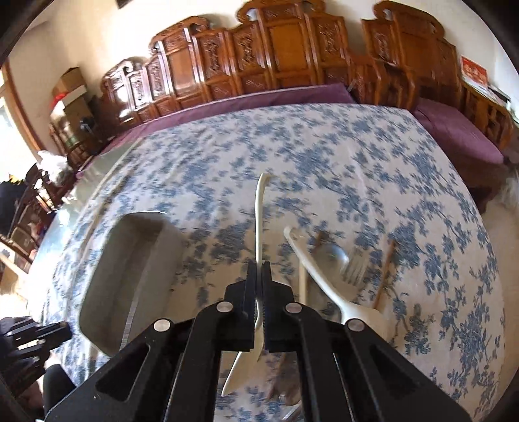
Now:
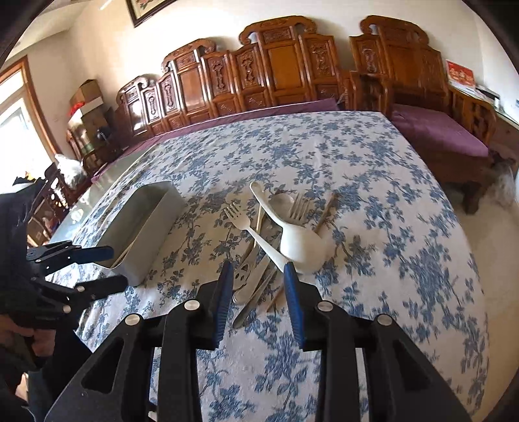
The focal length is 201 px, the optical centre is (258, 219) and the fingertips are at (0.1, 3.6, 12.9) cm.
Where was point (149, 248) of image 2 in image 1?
[150, 312]
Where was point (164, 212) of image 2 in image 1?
[162, 262]
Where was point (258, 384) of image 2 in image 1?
out of view
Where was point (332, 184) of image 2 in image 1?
[386, 225]
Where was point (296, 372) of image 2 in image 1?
out of view
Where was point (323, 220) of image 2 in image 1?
[382, 284]
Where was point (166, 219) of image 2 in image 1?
[166, 270]
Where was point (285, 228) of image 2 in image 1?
[346, 309]
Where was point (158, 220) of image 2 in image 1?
[156, 275]
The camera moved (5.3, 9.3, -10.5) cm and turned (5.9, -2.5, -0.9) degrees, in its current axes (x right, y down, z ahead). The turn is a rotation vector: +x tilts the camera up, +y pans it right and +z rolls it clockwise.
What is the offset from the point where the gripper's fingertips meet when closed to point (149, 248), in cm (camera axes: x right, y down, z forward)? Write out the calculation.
Match in image 1: (150, 312)
Lens distortion: too large to triangulate
Depth by eye ~ 28.9 cm
Right of the camera ~ -17.7 cm
Down from the camera ~ 4.8 cm
Offset = (right, down, depth) - fingertips = (-17.7, 4.8, 28.9) - (0.1, 3.6, 12.9) = (-17.8, 1.2, 16.0) cm
Between the fingers? no
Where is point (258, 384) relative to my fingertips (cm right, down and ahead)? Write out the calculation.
Match in image 1: out of view, so can't triangulate
Depth by eye ~ 14.7 cm
Right of the camera ~ 0.0 cm
Down from the camera ~ 16.3 cm
Offset = (right, down, depth) - fingertips = (0.0, 16.3, 14.7) - (0.1, 3.6, 12.9) = (-0.1, 12.7, 1.8) cm
Between the fingers? no
